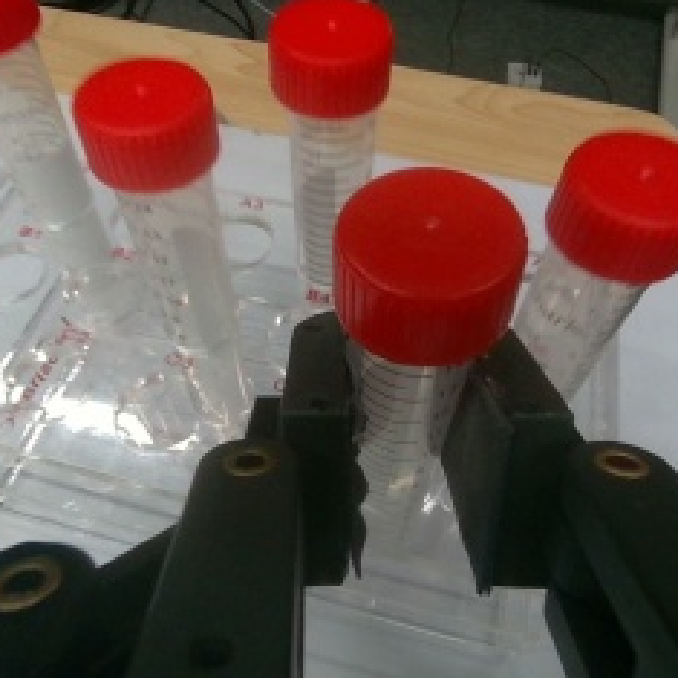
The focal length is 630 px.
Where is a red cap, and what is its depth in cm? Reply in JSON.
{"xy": [428, 232], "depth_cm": 5.5}
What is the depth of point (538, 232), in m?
0.252
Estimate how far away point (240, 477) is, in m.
0.067
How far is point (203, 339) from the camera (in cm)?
13.2
